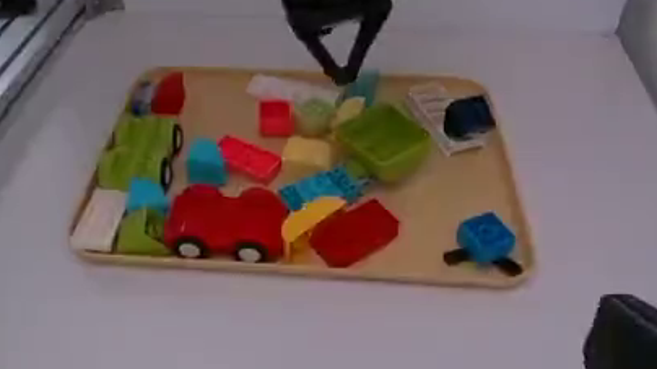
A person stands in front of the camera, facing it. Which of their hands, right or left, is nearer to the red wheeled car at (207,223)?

Right

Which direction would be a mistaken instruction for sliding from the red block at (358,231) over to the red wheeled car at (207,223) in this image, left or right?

Right

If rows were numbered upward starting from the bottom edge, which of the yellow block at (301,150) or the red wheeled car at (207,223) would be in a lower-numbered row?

The red wheeled car

